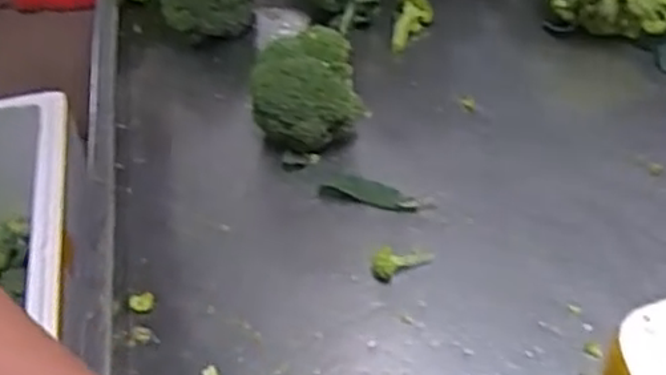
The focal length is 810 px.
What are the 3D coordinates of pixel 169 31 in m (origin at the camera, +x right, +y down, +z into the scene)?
(-0.179, -0.171, 0.897)

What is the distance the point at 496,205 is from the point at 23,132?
0.748m

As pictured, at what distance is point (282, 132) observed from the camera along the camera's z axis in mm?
740

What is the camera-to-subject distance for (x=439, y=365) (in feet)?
2.046

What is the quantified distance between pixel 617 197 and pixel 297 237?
0.966 ft

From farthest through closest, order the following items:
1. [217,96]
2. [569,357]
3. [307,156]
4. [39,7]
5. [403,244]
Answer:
1. [39,7]
2. [217,96]
3. [307,156]
4. [403,244]
5. [569,357]

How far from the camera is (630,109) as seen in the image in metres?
0.798

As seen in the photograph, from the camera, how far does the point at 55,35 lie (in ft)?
6.950

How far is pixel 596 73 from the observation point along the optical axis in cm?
83.3

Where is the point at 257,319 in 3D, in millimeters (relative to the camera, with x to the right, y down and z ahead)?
(-60, 106, 652)

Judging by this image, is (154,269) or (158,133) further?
(158,133)

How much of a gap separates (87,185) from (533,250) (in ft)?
2.130

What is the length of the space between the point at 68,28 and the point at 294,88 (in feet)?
5.092

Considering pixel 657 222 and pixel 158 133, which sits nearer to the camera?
pixel 657 222

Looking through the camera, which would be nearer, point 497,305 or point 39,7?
point 497,305

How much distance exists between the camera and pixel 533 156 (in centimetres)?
77.3

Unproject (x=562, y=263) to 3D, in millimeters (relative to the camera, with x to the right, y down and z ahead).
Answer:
(197, 65, 692)

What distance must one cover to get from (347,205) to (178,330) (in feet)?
0.588

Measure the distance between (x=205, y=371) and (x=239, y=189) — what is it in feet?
0.611

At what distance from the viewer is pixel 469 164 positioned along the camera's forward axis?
760 millimetres

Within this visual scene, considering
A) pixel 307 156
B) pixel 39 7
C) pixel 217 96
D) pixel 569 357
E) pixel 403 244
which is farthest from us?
pixel 39 7

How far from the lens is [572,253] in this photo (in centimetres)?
69.8

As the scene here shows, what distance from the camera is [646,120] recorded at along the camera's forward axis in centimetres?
78.8
